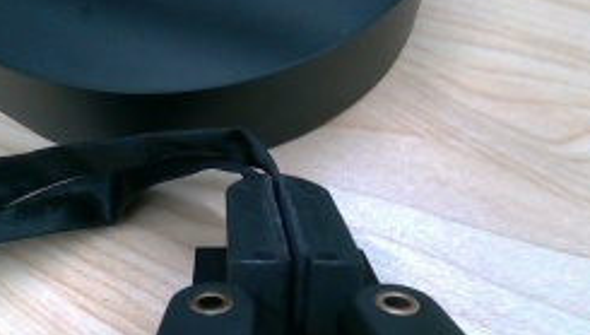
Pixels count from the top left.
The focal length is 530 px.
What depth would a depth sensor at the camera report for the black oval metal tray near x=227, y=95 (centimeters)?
approximately 11.7 cm

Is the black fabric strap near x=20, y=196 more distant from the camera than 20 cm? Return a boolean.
false

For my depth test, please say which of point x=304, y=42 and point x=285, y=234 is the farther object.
point x=304, y=42

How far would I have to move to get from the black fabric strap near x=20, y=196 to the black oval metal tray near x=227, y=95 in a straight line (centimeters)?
approximately 5.1 cm

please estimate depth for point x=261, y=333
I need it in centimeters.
approximately 7.9 cm

